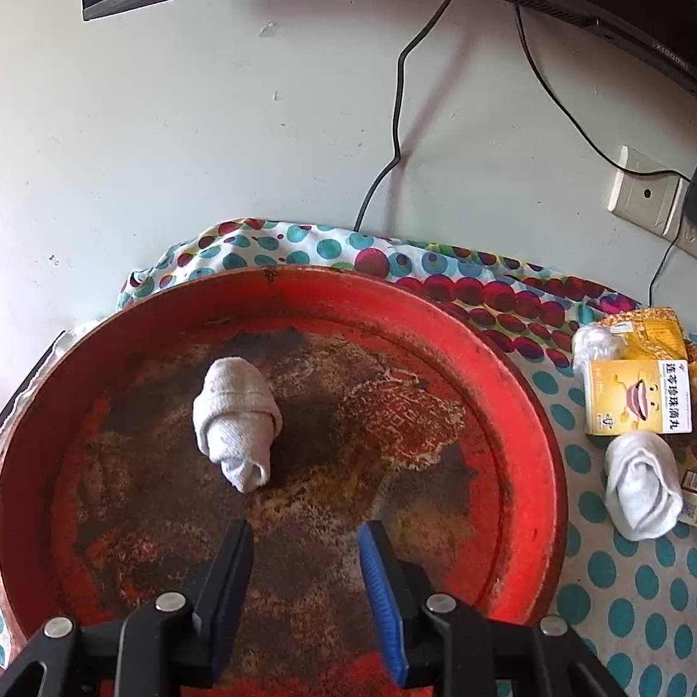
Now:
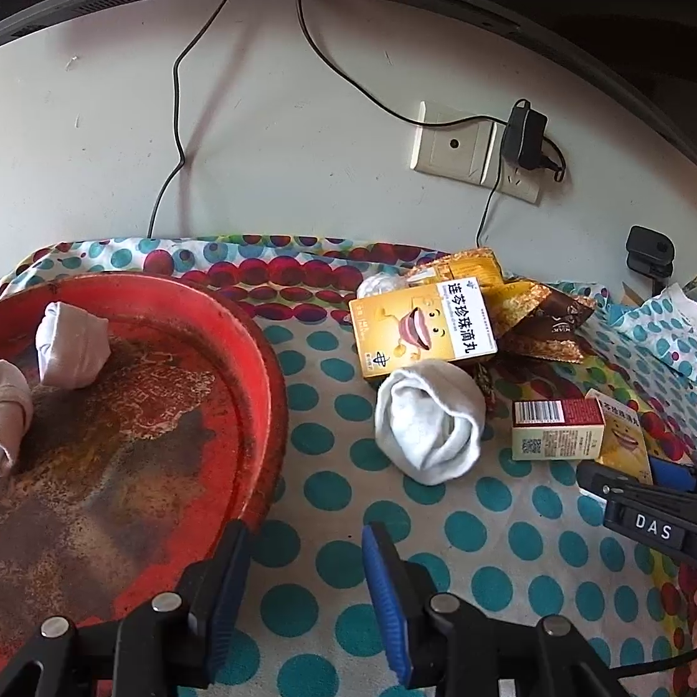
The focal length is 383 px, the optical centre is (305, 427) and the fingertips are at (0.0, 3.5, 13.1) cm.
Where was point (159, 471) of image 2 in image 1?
[432, 507]
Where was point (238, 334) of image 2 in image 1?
[500, 376]
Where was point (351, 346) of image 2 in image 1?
[569, 394]
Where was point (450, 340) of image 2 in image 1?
[661, 415]
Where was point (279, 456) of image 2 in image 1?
[567, 517]
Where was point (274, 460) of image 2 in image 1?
[563, 521]
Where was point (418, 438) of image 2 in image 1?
[639, 505]
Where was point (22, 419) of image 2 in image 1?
[273, 432]
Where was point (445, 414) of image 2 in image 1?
[662, 489]
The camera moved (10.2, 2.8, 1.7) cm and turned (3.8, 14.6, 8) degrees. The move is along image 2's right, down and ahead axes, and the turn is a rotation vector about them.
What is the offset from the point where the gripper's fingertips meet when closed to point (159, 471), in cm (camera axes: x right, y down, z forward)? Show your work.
In image 1: (432, 507)
Lens distortion: too large to triangulate
Depth by eye ≈ 19.3 cm
Right of the camera ≈ -7.8 cm
Down from the camera ≈ 2.3 cm
From the fingertips = (right, down, depth) - fingertips = (-7.8, 2.3, 19.3) - (0.0, 3.5, 13.1) = (-7.8, -1.2, 6.2) cm
Would closing now pinch that exact spot? no
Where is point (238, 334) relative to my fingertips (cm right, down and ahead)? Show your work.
In image 1: (500, 376)
Lens distortion: too large to triangulate
Depth by eye ≈ 23.1 cm
Right of the camera ≈ -4.2 cm
Down from the camera ≈ -5.8 cm
From the fingertips = (right, down, depth) - fingertips = (-4.2, -5.8, 23.1) - (0.0, 3.5, 13.1) = (-4.2, -9.3, 10.0) cm
Would closing now pinch that exact spot? no
